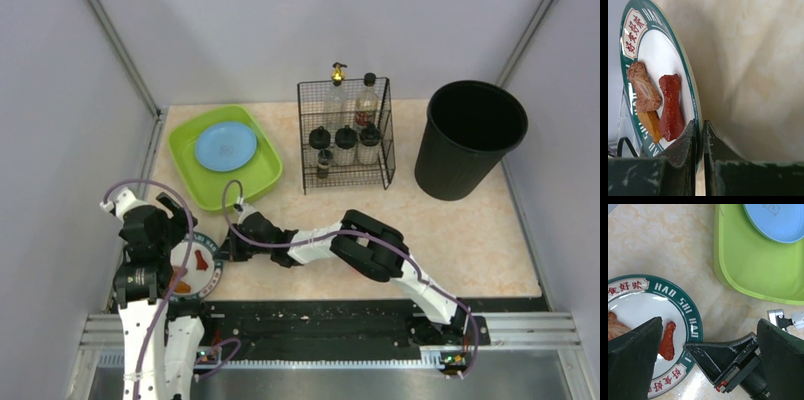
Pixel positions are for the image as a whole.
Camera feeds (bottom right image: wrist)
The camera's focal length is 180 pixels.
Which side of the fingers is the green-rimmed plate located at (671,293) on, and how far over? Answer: 61 mm left.
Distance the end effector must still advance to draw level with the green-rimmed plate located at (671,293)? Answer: Estimated 122 mm.
